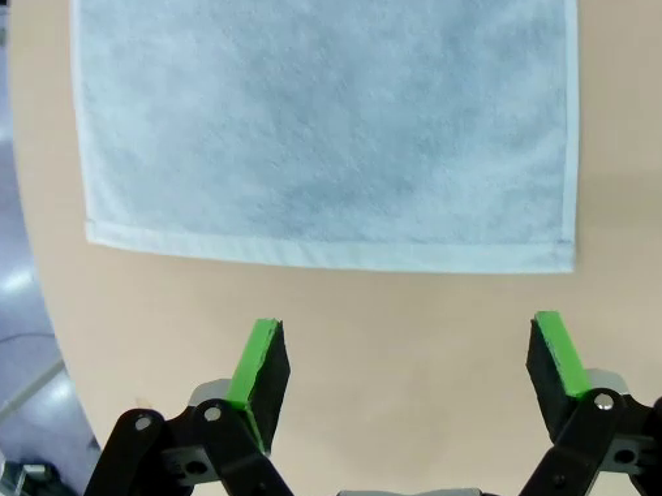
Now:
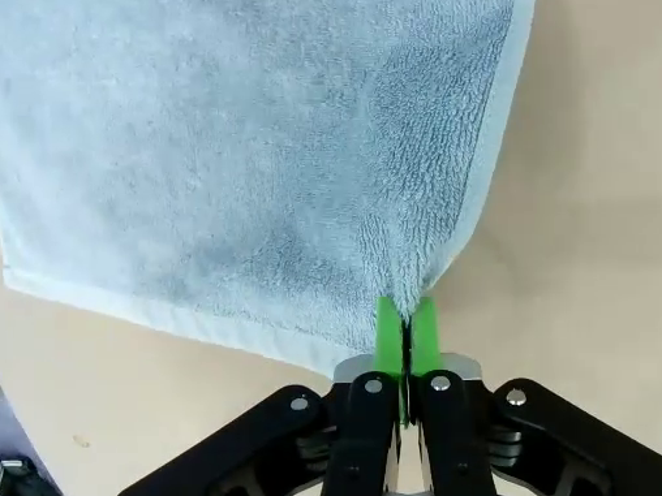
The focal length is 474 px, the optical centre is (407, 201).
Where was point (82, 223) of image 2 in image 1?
[187, 171]
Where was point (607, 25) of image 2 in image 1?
[641, 2]
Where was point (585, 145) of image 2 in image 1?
[629, 94]
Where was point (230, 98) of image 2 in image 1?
[343, 55]
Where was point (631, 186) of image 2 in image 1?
out of view
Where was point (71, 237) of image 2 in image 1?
[172, 185]
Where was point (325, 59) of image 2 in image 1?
[426, 24]
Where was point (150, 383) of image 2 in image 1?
[235, 328]
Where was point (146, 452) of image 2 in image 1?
hidden
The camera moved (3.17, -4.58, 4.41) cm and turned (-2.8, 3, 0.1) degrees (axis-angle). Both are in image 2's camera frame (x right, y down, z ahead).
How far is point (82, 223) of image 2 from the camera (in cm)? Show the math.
Match in image 1: (187, 171)
Lens distortion: too large to triangulate
Depth by eye ~ 22.9 cm
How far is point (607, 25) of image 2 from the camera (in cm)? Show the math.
Match in image 1: (641, 2)
Lens distortion: too large to triangulate
Depth by eye ~ 17.6 cm
